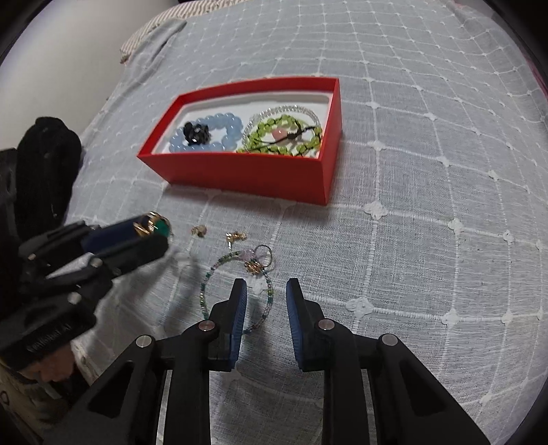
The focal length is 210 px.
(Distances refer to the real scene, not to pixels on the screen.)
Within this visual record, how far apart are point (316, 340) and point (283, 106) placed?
172 millimetres

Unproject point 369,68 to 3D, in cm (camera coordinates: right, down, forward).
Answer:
(15.6, -24.9, 22.1)

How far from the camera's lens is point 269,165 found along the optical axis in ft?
0.422

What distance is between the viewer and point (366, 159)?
161 mm

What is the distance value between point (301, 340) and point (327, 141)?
112 mm

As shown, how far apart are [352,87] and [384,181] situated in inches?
6.16

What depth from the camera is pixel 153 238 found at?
0.115m

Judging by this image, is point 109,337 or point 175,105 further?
point 175,105

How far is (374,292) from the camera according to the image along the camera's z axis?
0.120m

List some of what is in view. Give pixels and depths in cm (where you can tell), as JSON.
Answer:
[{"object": "thin beaded bracelet", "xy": [203, 289]}, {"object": "grey checked bedspread", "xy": [428, 212], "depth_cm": 12.6}]

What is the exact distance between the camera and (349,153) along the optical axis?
16.9 cm

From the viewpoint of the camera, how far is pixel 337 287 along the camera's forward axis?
5.10 inches

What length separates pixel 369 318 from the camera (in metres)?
0.115

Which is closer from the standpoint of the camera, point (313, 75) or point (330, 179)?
point (330, 179)

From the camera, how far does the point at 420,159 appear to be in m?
0.146

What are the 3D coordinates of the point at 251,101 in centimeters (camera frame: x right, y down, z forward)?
(-1.5, -12.3, 17.2)

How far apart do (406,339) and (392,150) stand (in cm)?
15.7

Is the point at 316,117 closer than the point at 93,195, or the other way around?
the point at 316,117
